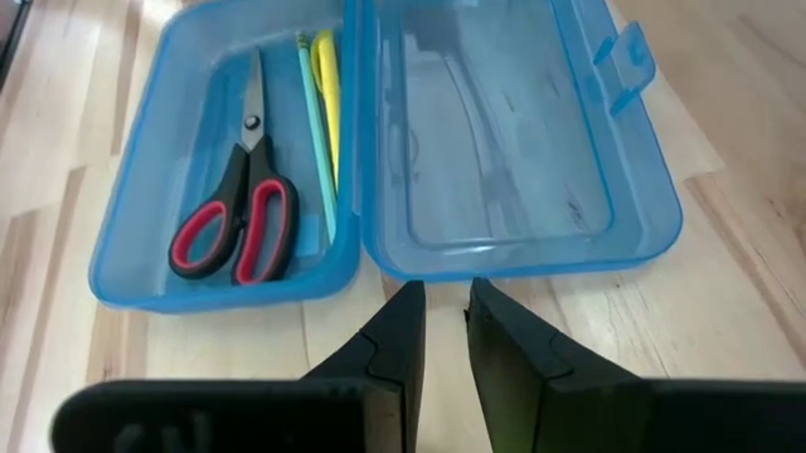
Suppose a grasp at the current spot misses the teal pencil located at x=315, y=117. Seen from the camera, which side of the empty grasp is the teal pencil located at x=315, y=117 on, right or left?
left
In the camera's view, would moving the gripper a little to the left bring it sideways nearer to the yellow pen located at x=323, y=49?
yes
